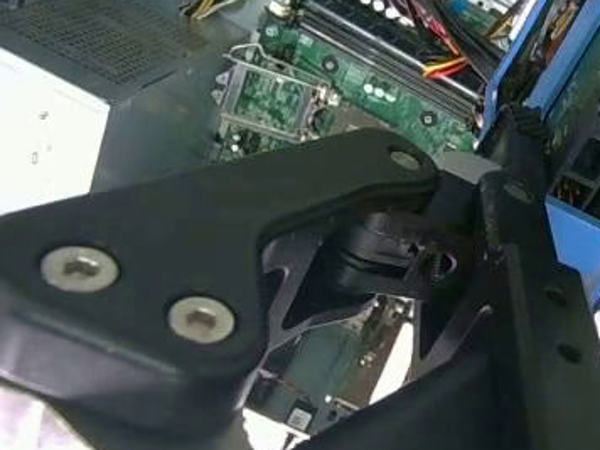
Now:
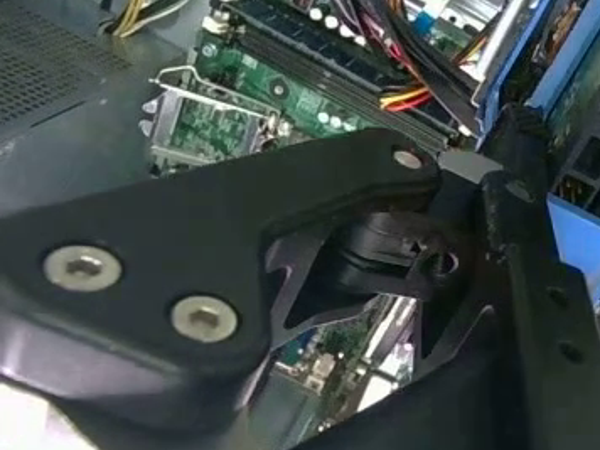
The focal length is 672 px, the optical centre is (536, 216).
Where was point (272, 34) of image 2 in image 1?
[327, 16]
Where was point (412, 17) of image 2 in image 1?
[450, 0]
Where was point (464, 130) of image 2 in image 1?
hidden
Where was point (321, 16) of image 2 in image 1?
[369, 0]
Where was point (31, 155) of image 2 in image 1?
[138, 112]
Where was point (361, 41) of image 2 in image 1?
[406, 20]
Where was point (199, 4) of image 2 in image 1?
out of view
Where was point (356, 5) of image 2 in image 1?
out of view
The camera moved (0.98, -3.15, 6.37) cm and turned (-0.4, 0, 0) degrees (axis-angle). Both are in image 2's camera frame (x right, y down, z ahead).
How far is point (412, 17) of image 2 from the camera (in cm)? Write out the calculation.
Same point in image 1: (450, 0)
Lens distortion: small
With the camera's turn undone = (450, 0) rotated by (0.4, 0, 0) degrees = (450, -5)
Shift in x = 450 − 412 = 38 px
Pixels from centre = 450 − 536 = -86 px
Depth = (focal length × move right − pixels from centre × move ahead) / shift = (672 × 0.98 − (-86) × 6.37) / 38 = (658.56 − (-547.82)) / 38 = 1206.38 / 38 = 31.7 cm
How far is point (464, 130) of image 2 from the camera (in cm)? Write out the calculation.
Same point in image 1: hidden, so can't triangulate
Estimated depth ≈ 36.6 cm
